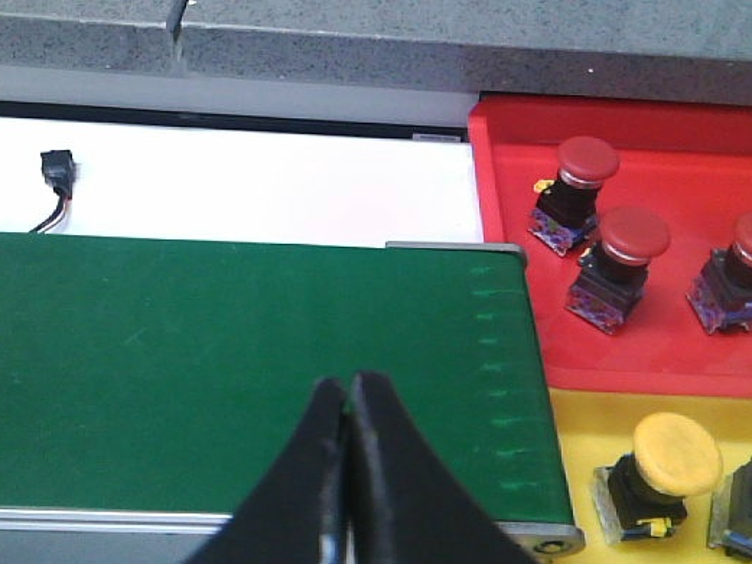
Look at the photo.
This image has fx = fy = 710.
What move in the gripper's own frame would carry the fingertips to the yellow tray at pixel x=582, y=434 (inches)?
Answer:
right: 4.9 in, down: 6.6 in, forward: 9.2 in
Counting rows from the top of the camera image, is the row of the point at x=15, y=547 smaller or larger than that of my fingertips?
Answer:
larger
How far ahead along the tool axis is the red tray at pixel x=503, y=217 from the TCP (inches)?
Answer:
roughly 14.9 in
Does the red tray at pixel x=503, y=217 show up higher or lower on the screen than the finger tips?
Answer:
higher
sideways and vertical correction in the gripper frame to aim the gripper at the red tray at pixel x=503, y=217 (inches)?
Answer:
right: 4.1 in, down: 3.6 in
